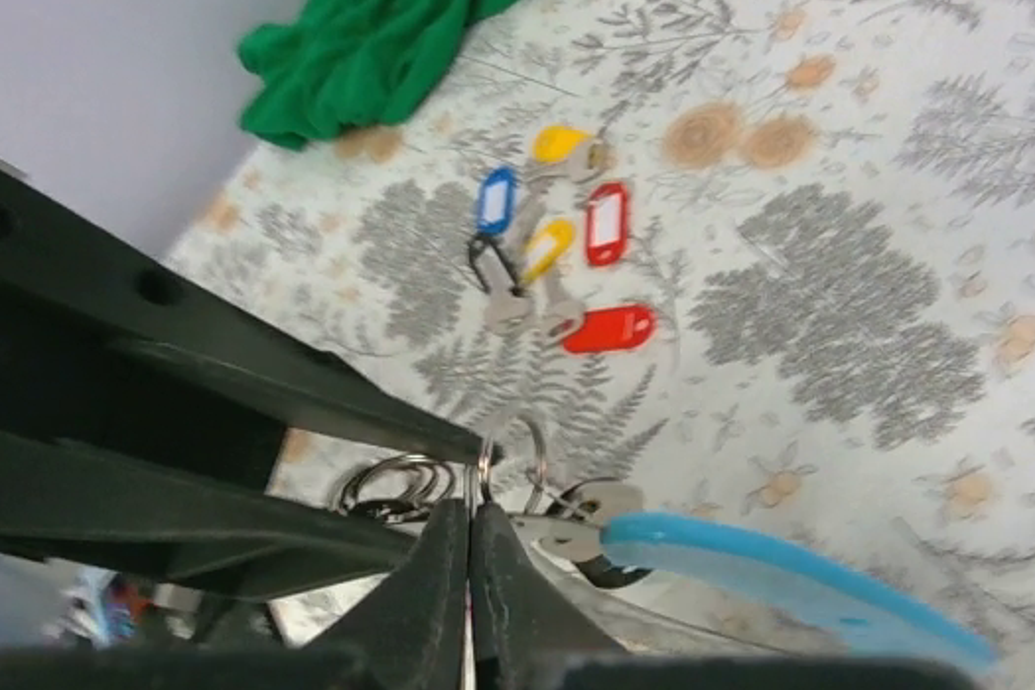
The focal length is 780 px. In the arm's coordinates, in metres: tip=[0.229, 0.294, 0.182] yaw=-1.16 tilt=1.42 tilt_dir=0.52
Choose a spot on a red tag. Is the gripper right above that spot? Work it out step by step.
Red tag: at (623, 326)
Going straight down, the gripper lands at: (759, 669)
Offset right in the image ≈ -0.033 m
Offset up in the image ≈ 0.158 m
Image right, in the arm's axes = (cos(yaw), sin(yaw)) = (cos(-1.16), sin(-1.16)) = (0.399, -0.917)
Image up, in the arm's axes = (-sin(yaw), cos(yaw)) = (0.917, 0.399)
Move = offset right × image right + offset up × image up = -0.033 × (0.399, -0.917) + 0.158 × (0.917, 0.399) = (0.132, 0.093) m
Target = tip + move = (0.229, 0.294) + (0.132, 0.093) = (0.361, 0.387) m
Distance to move = √(0.132² + 0.093²) = 0.161 m
Lined up (within 0.02 m)? 0.161 ≥ 0.02, so no
